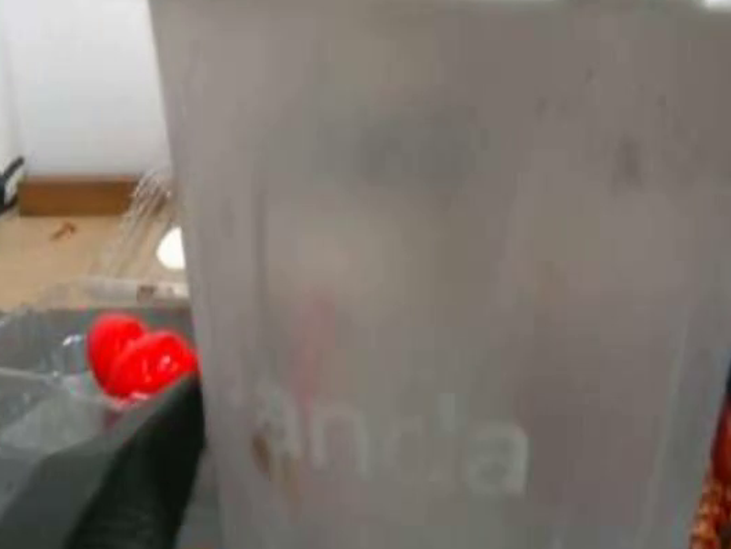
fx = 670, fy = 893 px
[request] distance between the point at x=90, y=173 and the point at x=139, y=490?
a) 524 mm
b) 791 mm
c) 1194 mm
[reply] a
[request] depth from camera for the point at x=184, y=353
a) 278 mm
b) 402 mm
[reply] a
[request] Which is nearer to the camera, would you say: the point at x=32, y=168 or the point at x=98, y=530?
a) the point at x=98, y=530
b) the point at x=32, y=168
[reply] a
